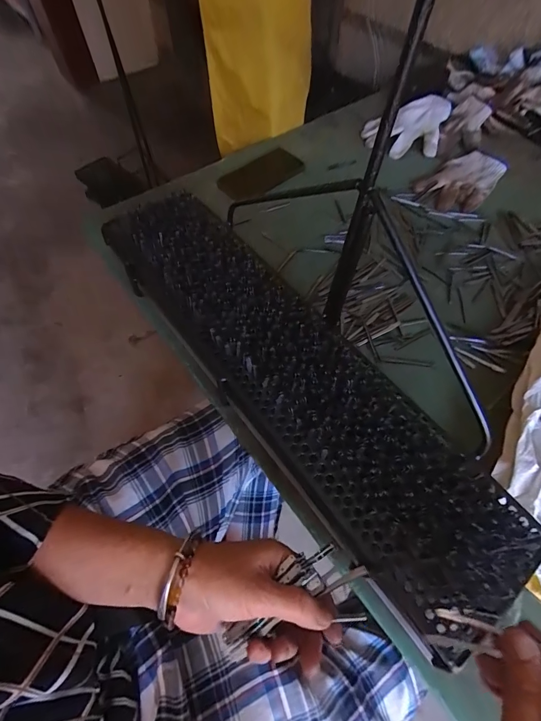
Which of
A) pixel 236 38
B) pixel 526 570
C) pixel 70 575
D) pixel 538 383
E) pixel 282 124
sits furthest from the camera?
pixel 282 124

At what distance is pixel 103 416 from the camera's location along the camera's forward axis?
1.094m

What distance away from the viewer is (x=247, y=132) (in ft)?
2.582

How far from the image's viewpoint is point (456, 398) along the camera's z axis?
1.387ft

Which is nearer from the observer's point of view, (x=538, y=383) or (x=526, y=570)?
(x=526, y=570)

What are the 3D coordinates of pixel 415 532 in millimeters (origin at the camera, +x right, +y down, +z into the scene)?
(119, 141, 291)

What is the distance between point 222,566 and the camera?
0.250 m

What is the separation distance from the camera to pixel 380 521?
0.305 metres

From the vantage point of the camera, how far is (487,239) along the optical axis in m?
0.592

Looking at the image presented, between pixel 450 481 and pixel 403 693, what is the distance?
0.875 ft

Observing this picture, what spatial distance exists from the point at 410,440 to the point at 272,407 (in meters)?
0.134

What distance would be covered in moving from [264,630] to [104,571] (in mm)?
124

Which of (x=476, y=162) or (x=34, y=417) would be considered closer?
(x=476, y=162)

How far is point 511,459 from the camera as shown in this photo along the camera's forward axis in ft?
1.210

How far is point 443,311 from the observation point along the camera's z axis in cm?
51.7

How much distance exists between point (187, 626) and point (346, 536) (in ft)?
0.466

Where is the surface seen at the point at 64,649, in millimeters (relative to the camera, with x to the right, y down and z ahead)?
(-138, 193, 237)

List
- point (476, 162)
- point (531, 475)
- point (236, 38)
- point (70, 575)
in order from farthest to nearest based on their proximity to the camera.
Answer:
1. point (476, 162)
2. point (236, 38)
3. point (531, 475)
4. point (70, 575)

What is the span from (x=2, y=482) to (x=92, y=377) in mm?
946

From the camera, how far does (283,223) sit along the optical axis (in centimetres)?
64.1

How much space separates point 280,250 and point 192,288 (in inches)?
12.55

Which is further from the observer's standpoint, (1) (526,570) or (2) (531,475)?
(2) (531,475)

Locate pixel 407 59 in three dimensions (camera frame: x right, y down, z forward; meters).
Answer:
(0.084, -0.185, 0.218)
